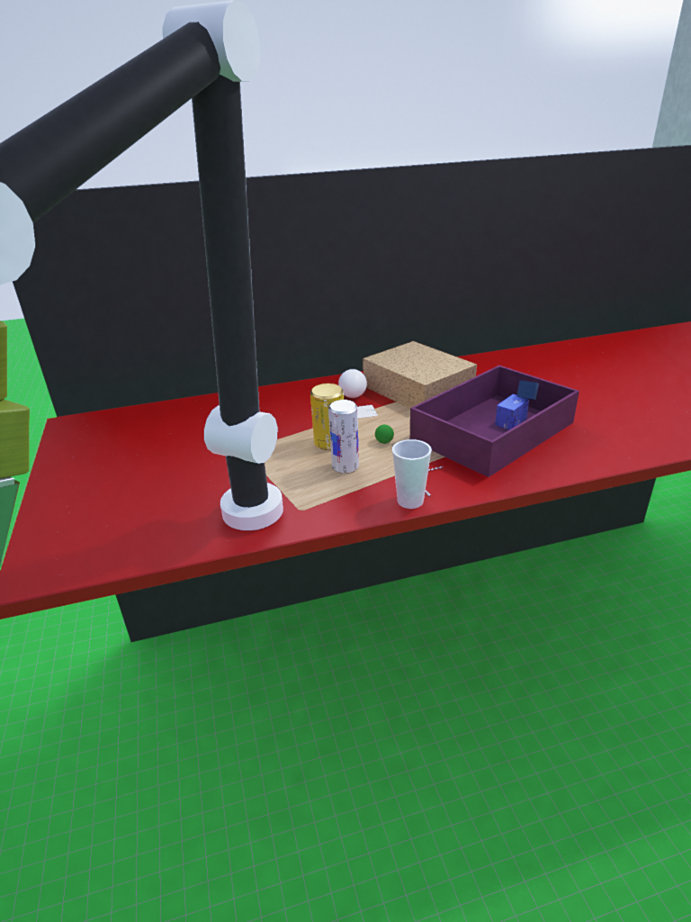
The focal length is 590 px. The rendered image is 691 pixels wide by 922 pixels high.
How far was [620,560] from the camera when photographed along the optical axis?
222.2 centimetres

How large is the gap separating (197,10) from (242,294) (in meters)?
0.326

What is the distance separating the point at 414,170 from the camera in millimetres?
1470

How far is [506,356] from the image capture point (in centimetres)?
160.5

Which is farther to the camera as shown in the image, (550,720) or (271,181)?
(550,720)

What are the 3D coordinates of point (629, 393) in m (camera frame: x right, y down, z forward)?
(0.664, -0.159, 1.388)

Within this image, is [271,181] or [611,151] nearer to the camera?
[271,181]

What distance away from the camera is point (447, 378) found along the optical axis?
1.330 metres

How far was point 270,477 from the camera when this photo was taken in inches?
44.70

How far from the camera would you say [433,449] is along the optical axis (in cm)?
119.4

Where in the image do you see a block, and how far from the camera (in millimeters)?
(527, 390), 1245 millimeters

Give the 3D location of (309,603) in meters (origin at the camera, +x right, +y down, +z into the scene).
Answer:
(-0.125, 0.503, 2.091)

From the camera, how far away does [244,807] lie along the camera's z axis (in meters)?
1.500

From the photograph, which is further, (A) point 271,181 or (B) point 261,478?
(A) point 271,181

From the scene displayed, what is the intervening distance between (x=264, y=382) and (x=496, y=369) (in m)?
0.637

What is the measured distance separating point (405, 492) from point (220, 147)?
584 millimetres

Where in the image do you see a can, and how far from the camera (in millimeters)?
[320, 411], 1167 millimeters

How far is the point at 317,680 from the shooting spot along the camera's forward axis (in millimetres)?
1817

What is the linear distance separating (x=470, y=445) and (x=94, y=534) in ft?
2.252
